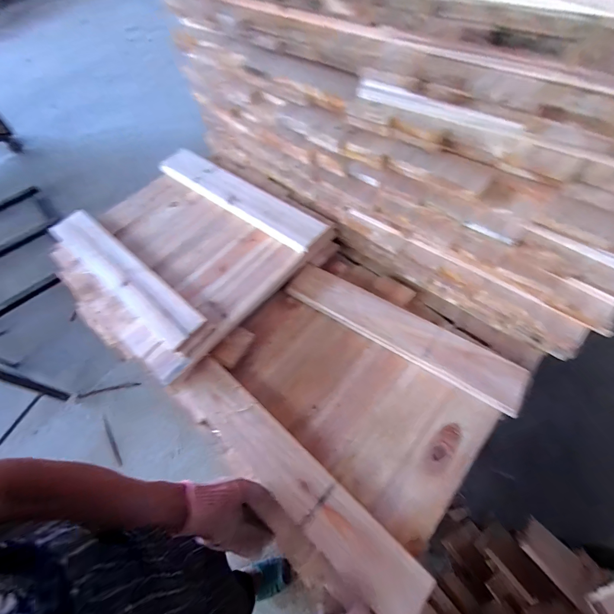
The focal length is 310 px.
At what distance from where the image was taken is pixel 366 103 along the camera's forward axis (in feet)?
1.578

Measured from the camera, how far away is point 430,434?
534 millimetres

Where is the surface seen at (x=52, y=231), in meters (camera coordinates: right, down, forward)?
(-0.611, -0.182, 0.743)

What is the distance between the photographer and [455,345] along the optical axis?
1.876ft

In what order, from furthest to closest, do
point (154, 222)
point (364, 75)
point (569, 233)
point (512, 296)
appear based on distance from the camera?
1. point (154, 222)
2. point (512, 296)
3. point (364, 75)
4. point (569, 233)

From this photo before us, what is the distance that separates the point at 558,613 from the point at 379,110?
2.701ft

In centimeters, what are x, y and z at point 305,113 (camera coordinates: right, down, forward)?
(-0.2, -36.5, 58.4)

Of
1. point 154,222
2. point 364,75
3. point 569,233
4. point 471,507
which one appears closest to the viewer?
point 569,233

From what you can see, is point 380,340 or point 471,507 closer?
point 380,340

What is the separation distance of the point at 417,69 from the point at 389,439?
56.5cm

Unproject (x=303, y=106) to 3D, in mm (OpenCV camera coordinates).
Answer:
(-6, -374, 578)

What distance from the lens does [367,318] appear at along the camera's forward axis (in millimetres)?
639

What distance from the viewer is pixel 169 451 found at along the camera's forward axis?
3.861ft

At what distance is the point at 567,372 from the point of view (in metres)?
1.238

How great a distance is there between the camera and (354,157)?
561mm

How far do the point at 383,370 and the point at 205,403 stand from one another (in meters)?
0.343

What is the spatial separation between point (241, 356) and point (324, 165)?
0.426 metres

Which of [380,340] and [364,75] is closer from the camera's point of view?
[364,75]

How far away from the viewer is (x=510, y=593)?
60.0cm

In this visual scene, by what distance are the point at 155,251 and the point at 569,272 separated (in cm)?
78.9

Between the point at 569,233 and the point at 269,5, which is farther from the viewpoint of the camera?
the point at 269,5

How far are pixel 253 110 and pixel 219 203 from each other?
0.227m

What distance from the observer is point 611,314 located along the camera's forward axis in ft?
1.468
